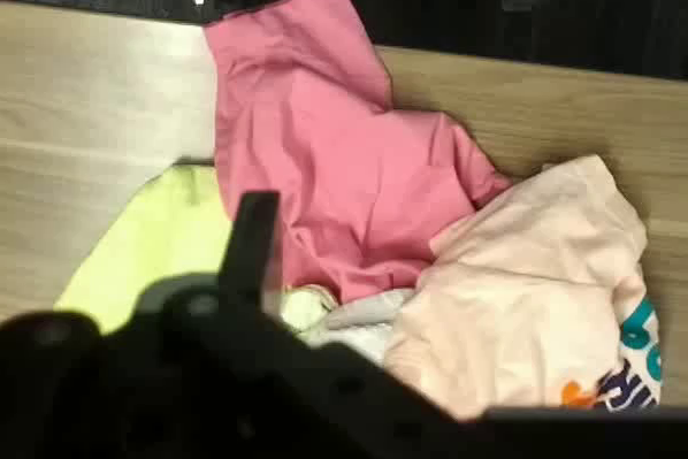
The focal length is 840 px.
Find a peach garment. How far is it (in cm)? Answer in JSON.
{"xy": [509, 335], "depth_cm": 57.5}
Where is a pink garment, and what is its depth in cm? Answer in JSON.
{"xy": [380, 171], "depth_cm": 62.0}
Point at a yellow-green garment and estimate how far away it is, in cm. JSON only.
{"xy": [166, 237], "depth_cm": 63.0}
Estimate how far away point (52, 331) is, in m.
0.106
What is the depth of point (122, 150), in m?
0.656
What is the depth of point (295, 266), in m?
0.643
